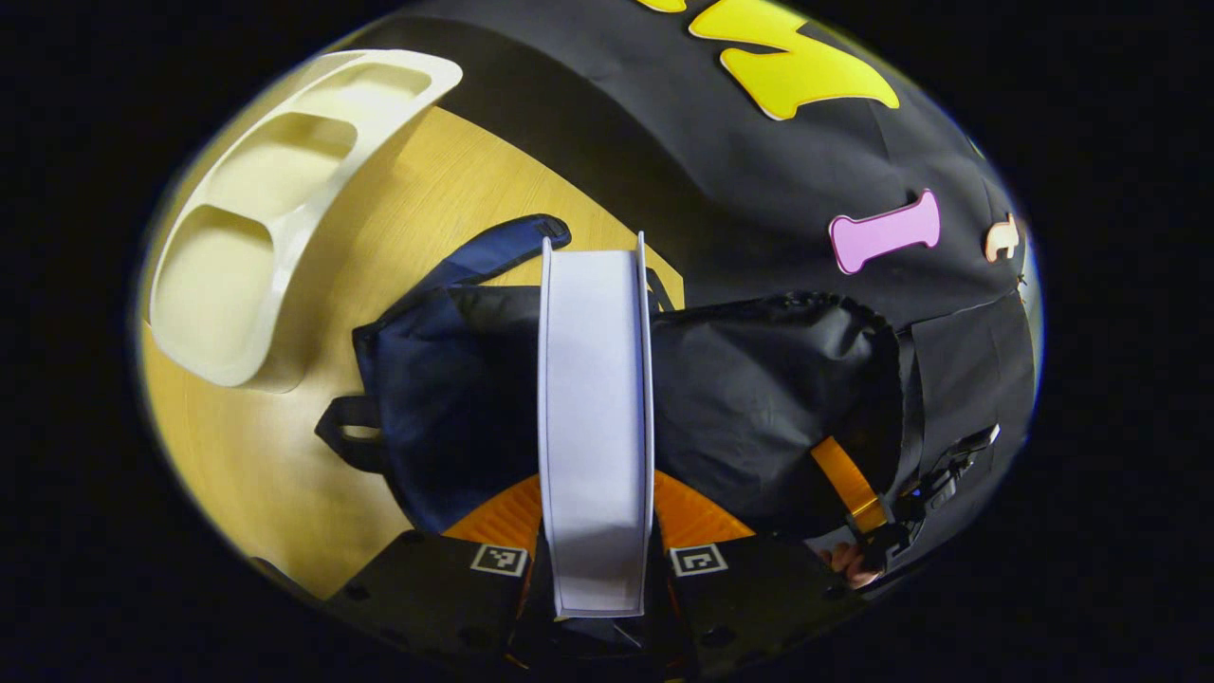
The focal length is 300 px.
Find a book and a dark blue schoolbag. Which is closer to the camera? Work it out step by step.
Book: pixel (593, 397), depth ≈ 10.2 cm
Dark blue schoolbag: pixel (447, 379), depth ≈ 21.5 cm
Compare the depths: 10.2 < 21.5
Closer: book
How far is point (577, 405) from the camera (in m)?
0.101
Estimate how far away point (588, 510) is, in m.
0.093
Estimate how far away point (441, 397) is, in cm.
20.9
